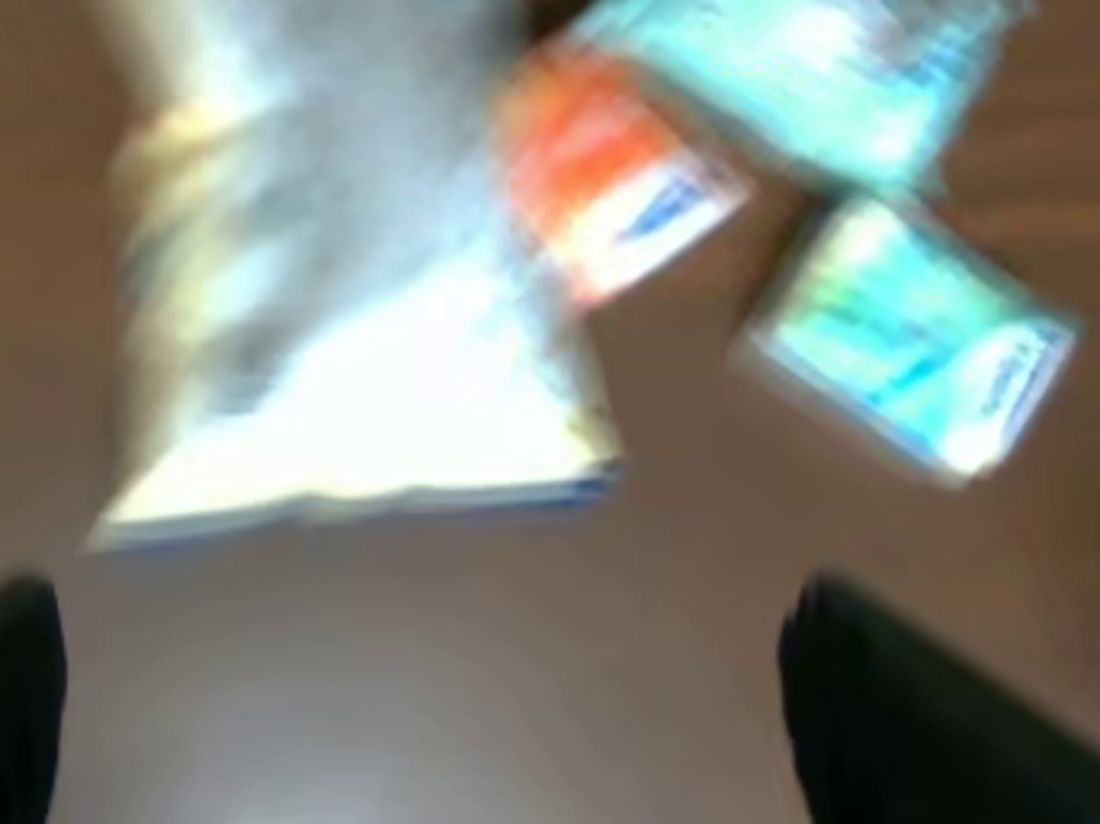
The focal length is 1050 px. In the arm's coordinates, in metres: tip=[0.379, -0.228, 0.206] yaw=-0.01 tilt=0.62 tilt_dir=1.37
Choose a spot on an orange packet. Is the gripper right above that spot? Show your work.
Orange packet: at (617, 193)
Going straight down, the gripper lands at: (316, 496)
Offset right in the picture ~ 0.081 m
Offset up in the picture ~ 0.083 m
Picture right, in the arm's axes = (cos(yaw), sin(yaw)) = (cos(-0.01), sin(-0.01)) = (1.000, -0.010)
Picture up, in the arm's axes = (-sin(yaw), cos(yaw)) = (0.010, 1.000)
Move = offset right * picture right + offset up * picture up = 0.081 * (1.000, -0.010) + 0.083 * (0.010, 1.000) = (0.082, 0.082) m
New position = tip + move = (0.379, -0.228) + (0.082, 0.082) = (0.461, -0.146) m
Length of the move = sqrt(0.082**2 + 0.082**2) = 0.116 m
Lined up (within 0.02 m)? 0.116 >= 0.02, so no
